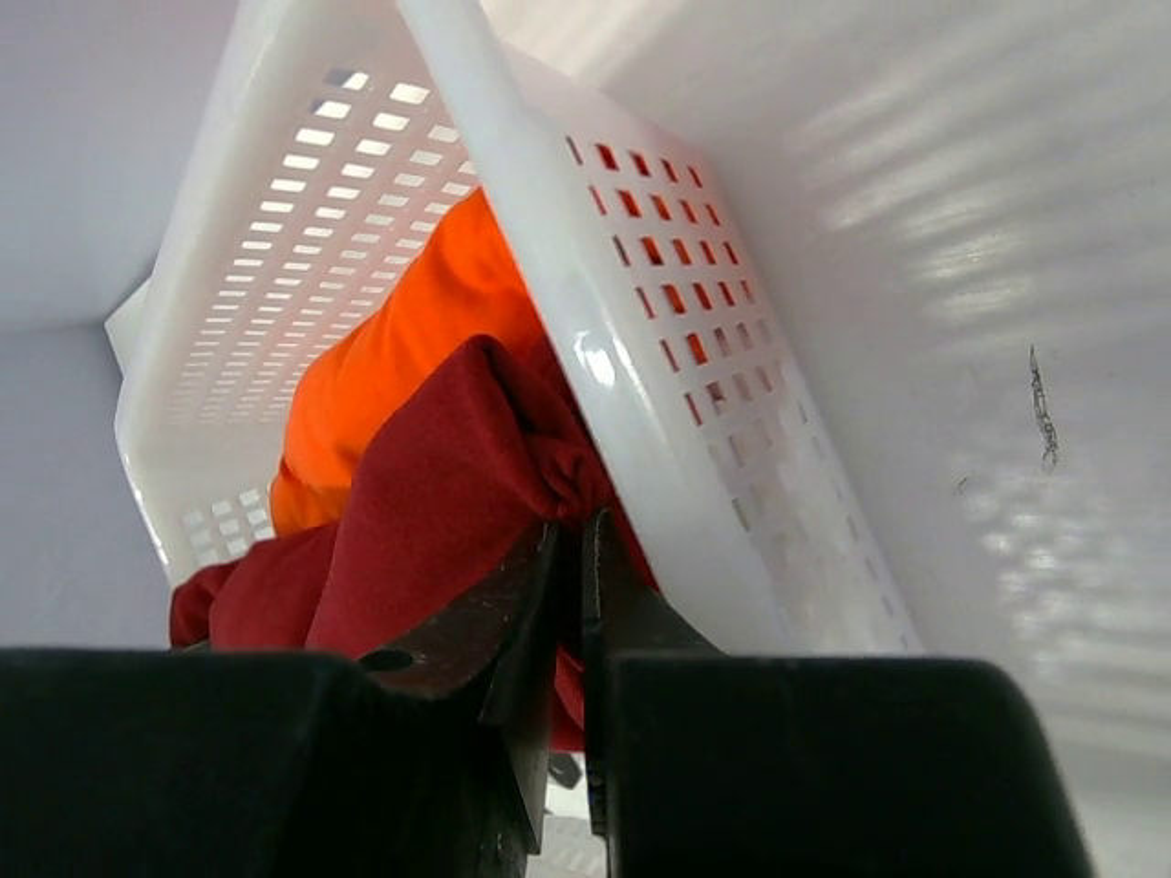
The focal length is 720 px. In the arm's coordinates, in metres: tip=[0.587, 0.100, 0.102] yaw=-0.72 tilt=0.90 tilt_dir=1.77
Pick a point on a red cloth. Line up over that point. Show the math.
Red cloth: at (485, 456)
Going straight down, the gripper lands at: (786, 426)
Error right in the image ≈ -0.012 m
Error up in the image ≈ 0.016 m, ignoring height (the point only appears below the landing spot because of the viewpoint)
Image right, in the arm's axes = (cos(yaw), sin(yaw)) = (cos(-0.72), sin(-0.72)) = (0.752, -0.659)
Image up, in the arm's axes = (-sin(yaw), cos(yaw)) = (0.659, 0.752)
Move = error right × image right + error up × image up = -0.012 × (0.752, -0.659) + 0.016 × (0.659, 0.752) = (0.002, 0.020) m
Target = tip + move = (0.587, 0.100) + (0.002, 0.020) = (0.589, 0.120) m
Distance to move = √(0.002² + 0.020²) = 0.02010 m
Lined up to begin with (within 0.02 m)? 0.02010 ≥ 0.02, so no
